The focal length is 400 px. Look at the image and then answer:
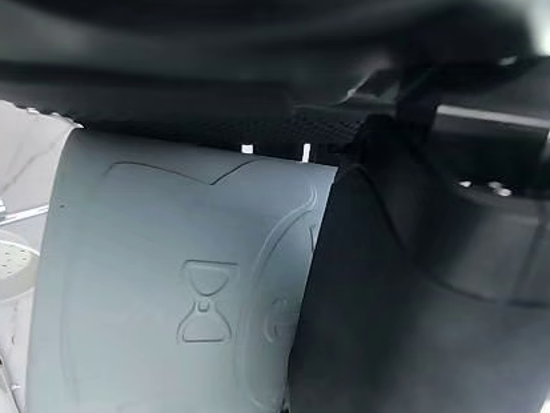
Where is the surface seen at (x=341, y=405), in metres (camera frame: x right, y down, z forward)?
(0.012, 0.035, 0.071)

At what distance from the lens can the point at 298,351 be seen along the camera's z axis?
86 millimetres

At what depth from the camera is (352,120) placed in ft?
0.249

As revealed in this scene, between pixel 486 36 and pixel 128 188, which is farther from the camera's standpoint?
pixel 128 188

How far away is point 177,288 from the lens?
0.084 meters

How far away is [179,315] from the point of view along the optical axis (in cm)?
8.4

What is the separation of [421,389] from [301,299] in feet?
0.103

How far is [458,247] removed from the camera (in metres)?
0.054

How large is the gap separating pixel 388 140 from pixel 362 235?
16 mm

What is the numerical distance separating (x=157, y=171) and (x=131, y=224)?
13 mm

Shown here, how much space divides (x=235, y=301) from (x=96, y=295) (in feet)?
0.095

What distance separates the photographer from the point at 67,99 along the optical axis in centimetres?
6.1

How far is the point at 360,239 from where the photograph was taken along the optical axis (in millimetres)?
68

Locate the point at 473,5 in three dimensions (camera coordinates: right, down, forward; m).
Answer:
(0.025, -0.025, 0.051)

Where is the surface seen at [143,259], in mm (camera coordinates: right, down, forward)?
(-28, 11, 83)

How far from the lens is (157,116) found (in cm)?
6.8

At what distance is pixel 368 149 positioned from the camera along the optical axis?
0.217 ft

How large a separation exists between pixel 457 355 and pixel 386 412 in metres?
0.016

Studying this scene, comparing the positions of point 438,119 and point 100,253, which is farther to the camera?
point 100,253
